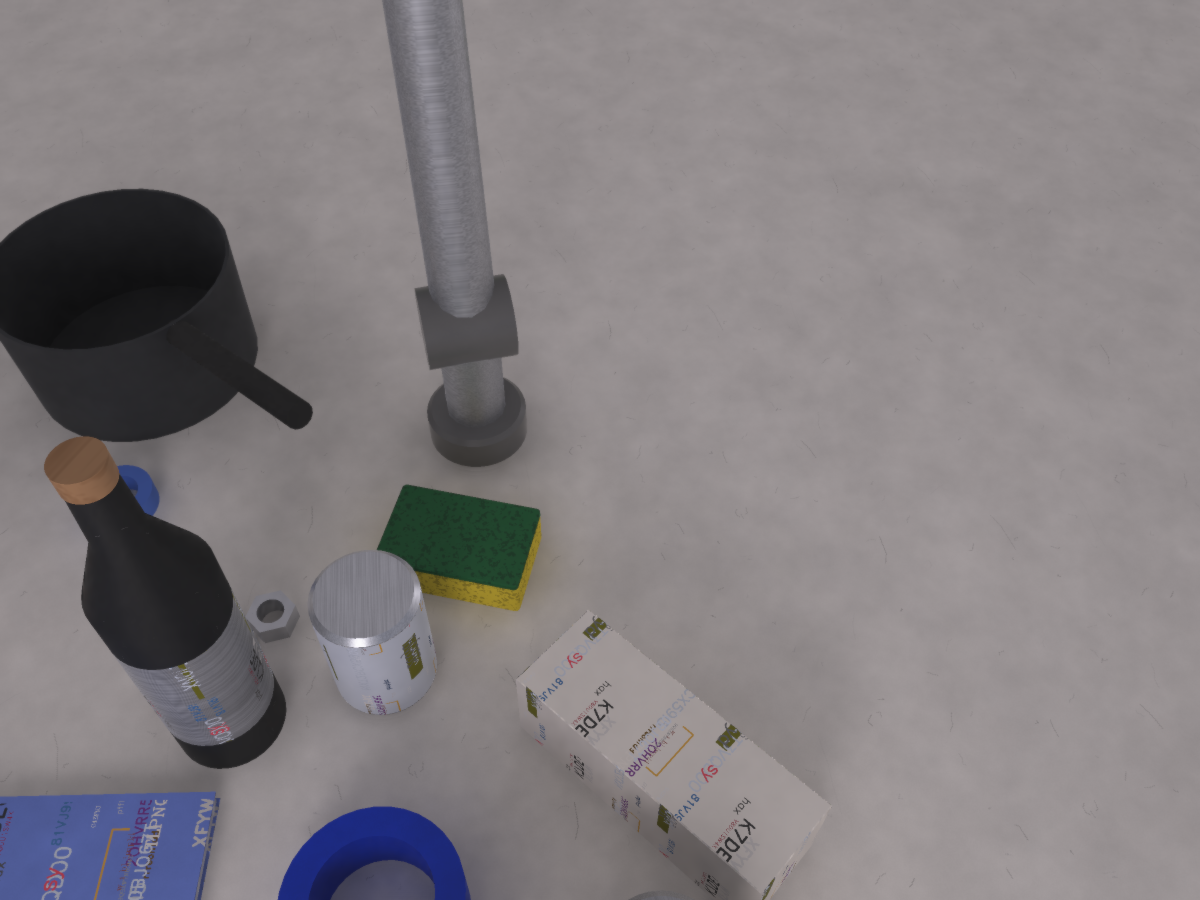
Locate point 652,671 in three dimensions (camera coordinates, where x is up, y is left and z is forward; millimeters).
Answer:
(-147, -35, 706)

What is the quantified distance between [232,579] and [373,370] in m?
0.24

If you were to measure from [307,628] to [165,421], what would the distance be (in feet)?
0.79

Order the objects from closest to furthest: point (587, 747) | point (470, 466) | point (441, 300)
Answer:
point (587, 747)
point (441, 300)
point (470, 466)

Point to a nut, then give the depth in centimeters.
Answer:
(268, 606), 80.9 centimeters

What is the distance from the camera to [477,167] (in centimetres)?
72.8

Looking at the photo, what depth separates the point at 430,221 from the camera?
29.17 inches

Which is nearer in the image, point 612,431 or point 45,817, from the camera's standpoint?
point 45,817

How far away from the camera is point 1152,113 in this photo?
123.9 cm

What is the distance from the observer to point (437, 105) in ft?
2.24

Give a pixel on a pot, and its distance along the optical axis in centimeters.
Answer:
(128,293), 102.4 centimeters

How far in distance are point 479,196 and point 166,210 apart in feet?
1.24

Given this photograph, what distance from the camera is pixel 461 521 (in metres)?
0.82

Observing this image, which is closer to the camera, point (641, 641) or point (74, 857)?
point (74, 857)

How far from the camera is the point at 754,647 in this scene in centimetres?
80.3

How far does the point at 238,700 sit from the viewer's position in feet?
2.25

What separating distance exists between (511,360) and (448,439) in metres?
0.13

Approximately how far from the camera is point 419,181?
724 millimetres

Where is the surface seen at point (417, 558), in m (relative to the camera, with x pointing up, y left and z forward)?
(-0.082, 0.137, 0.803)
